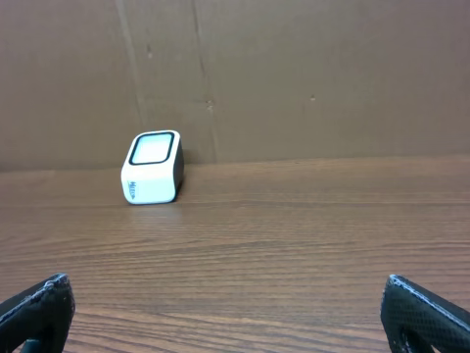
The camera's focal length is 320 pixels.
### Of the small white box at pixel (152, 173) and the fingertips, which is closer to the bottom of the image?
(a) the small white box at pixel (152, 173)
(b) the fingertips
(b) the fingertips

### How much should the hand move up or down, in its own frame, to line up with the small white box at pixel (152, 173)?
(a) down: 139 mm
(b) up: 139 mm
(a) down: 139 mm

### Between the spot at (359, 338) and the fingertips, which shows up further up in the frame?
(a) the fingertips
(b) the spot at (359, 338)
(a) the fingertips

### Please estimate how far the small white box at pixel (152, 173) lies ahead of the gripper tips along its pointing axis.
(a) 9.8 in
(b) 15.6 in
(b) 15.6 in

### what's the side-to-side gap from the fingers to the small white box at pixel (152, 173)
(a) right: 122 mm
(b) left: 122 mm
(b) left: 122 mm

